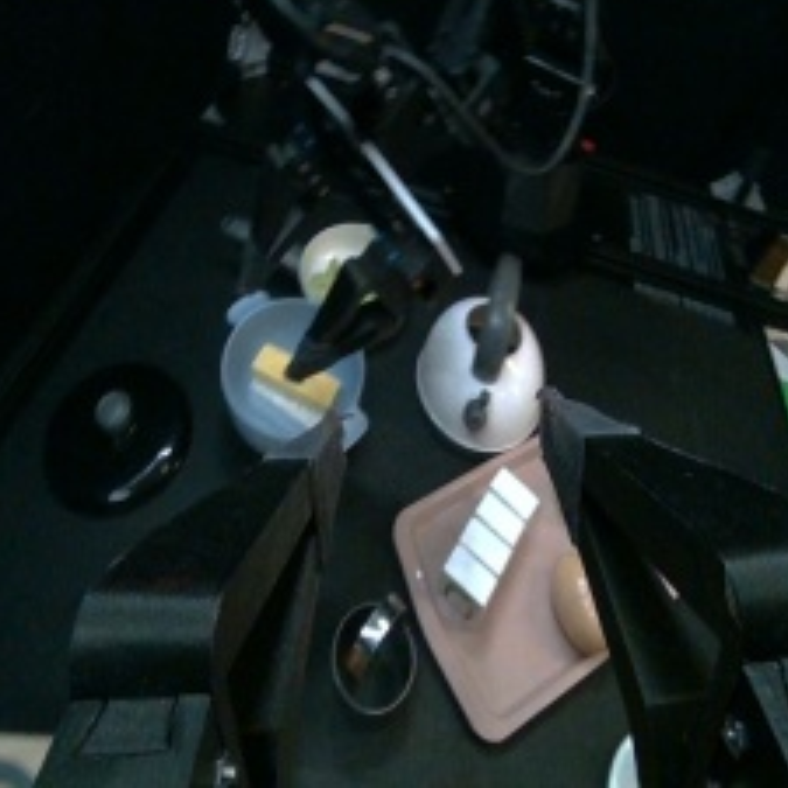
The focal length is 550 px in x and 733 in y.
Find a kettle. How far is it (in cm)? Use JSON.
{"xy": [481, 365], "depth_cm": 46.7}
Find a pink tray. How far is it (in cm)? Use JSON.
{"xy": [509, 663], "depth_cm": 40.5}
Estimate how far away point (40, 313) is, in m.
0.504
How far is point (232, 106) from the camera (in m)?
0.748
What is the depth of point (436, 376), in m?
0.502
